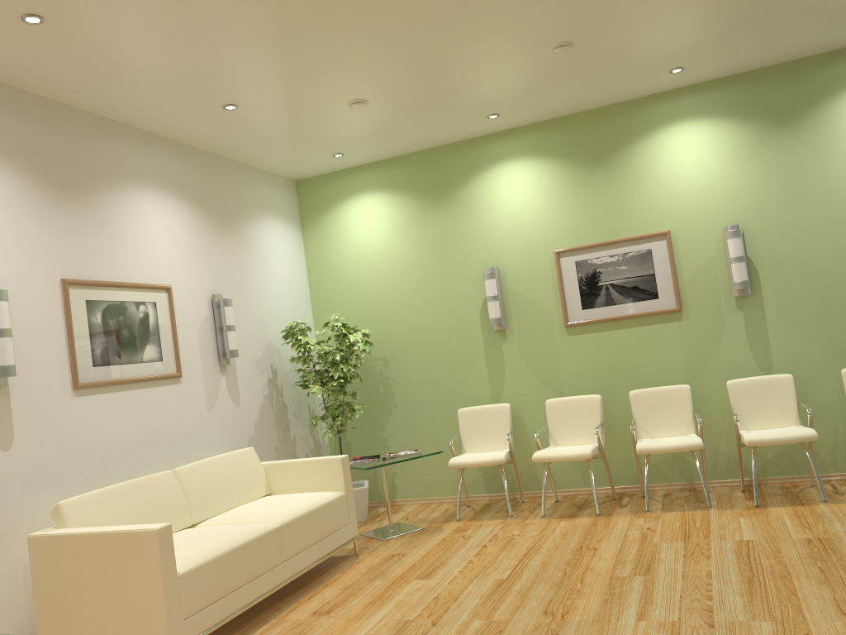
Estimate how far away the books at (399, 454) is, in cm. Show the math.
Edges: (381, 456), (421, 451)
Real size ≈ 33.0 cm
Size in the image = sqrt((421 - 381)^2 + (456 - 451)^2) = 40 px
Focal length ≈ 730 px
Depth = focal length * real size / size in the image = 730 * 33.0 / 40 = 602.2 cm
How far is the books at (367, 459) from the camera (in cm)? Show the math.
Edges: (350, 461), (380, 457)
Real size ≈ 24.8 cm
Size in the image = sqrt((380 - 350)^2 + (461 - 457)^2) = 30 px
Depth = focal length * real size / size in the image = 730 * 24.8 / 30 = 603.5 cm
